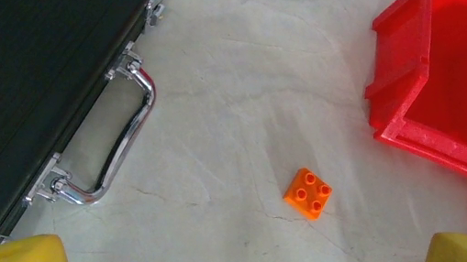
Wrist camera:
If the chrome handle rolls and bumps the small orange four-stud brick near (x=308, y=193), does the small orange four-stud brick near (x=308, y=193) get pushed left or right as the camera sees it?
Right

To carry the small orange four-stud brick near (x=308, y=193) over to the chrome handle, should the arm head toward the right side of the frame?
No

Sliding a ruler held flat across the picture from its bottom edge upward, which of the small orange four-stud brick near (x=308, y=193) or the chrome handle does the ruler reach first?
The small orange four-stud brick

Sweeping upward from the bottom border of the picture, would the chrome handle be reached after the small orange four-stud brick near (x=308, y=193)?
Yes

